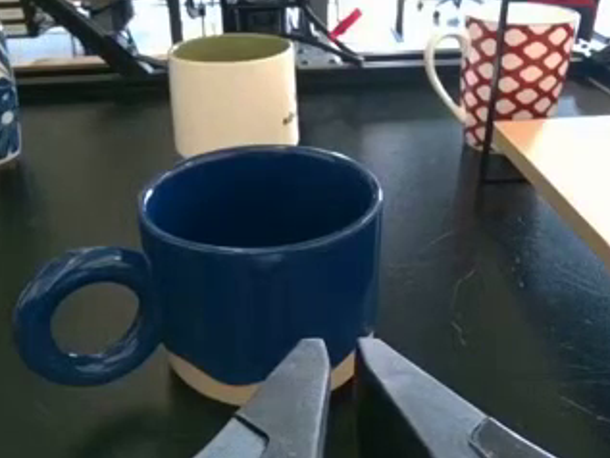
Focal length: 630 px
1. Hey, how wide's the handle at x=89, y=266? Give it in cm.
5.8
